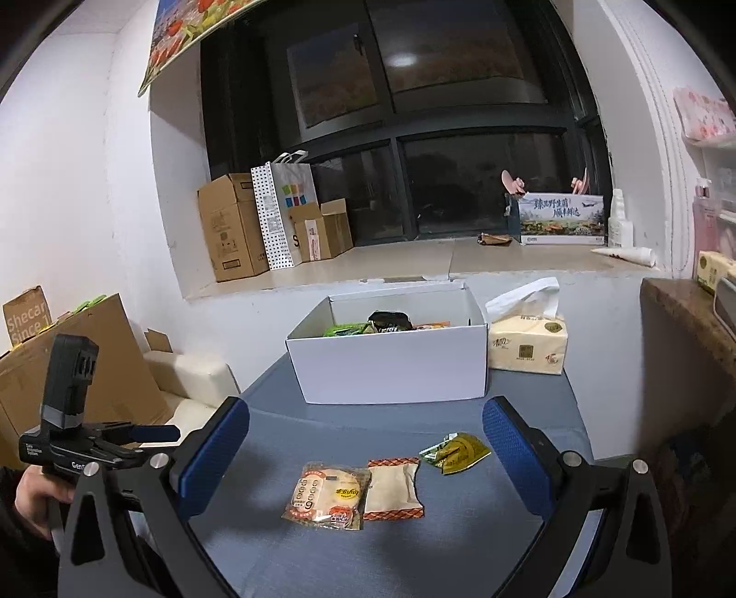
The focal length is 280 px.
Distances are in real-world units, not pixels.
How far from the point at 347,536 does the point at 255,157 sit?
4.957ft

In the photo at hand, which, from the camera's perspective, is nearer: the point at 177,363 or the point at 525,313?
the point at 525,313

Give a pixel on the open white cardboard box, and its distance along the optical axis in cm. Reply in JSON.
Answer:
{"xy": [391, 364], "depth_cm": 38.7}

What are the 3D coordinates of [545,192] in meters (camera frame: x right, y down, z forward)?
(0.703, -0.485, 0.841)

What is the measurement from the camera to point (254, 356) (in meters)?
0.87

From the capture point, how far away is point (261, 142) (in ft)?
3.85

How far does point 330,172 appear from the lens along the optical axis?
111.0cm

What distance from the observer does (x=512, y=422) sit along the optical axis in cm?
8.5

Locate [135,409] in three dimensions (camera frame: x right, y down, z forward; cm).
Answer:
(-78.0, 31.1, 69.8)

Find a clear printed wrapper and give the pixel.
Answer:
[329, 496]

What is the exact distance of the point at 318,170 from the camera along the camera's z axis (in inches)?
44.19

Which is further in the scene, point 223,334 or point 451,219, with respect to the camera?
point 451,219

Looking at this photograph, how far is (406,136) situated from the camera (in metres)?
0.92

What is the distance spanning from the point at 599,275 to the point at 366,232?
920 mm

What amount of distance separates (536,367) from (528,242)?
1.652 ft

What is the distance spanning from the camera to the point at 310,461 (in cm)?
33.2

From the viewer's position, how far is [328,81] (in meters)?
0.96

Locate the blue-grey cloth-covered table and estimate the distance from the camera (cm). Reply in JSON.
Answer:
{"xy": [323, 553], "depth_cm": 20.6}

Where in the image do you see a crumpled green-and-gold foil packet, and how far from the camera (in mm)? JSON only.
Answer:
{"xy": [454, 452], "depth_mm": 269}

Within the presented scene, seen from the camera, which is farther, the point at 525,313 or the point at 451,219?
the point at 451,219

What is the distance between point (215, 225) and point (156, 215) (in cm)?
25.2
